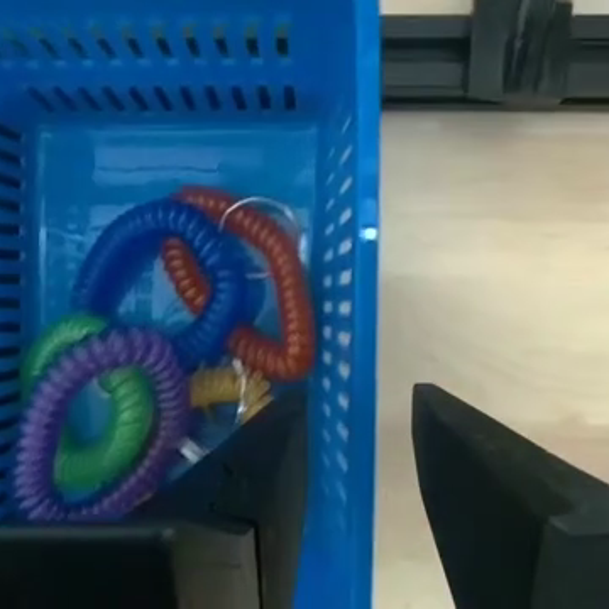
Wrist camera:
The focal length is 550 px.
(1) Trimming the picture strip by strip from its bottom, does the blue coil at (159, 220) survive longer than the purple coil at (120, 347)?
A. yes
B. no
Solution: A.
(2) If I'm looking into the lens and want the red coil at (283, 361) moved next to the purple coil at (120, 347), do I move it to my right or left?
A. left
B. right
Solution: B.
(3) If this photo were mirrored by mistake, on which side of the blue coil at (159, 220) would the red coil at (283, 361) appear, right or left?
A. left
B. right
Solution: A.
(4) Scanning the photo from top to bottom, which of the blue coil at (159, 220) or the red coil at (283, 361) would you reach last?
A. the blue coil
B. the red coil
Solution: B.
